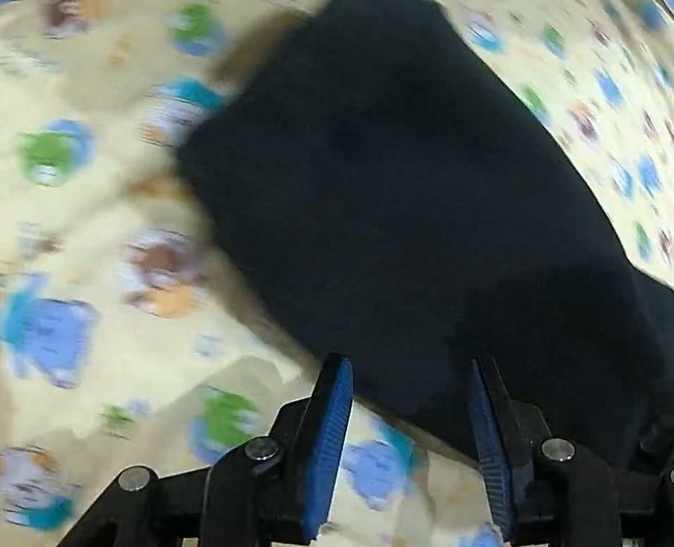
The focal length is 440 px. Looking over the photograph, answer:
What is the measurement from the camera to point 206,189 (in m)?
0.148

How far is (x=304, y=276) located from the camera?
15.6 cm

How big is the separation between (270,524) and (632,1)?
0.511m

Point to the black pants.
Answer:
[418, 205]

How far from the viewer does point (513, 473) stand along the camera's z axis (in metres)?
0.068

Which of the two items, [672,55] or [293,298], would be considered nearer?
[293,298]

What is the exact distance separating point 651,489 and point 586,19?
0.371 metres

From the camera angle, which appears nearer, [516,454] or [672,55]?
[516,454]

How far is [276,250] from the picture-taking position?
6.04 inches

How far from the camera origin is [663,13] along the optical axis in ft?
1.018

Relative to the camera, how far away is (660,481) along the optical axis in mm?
59

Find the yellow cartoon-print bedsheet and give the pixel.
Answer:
(30, 205)

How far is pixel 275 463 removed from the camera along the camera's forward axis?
76 mm

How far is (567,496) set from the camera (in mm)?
57

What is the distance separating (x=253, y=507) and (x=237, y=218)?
0.343 feet

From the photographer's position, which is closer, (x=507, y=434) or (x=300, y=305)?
(x=507, y=434)

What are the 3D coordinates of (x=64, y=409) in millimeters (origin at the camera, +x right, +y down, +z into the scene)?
(-93, 45, 120)

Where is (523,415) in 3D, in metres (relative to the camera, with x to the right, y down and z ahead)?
(0.038, 0.031, 0.083)

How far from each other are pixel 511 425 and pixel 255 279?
102mm
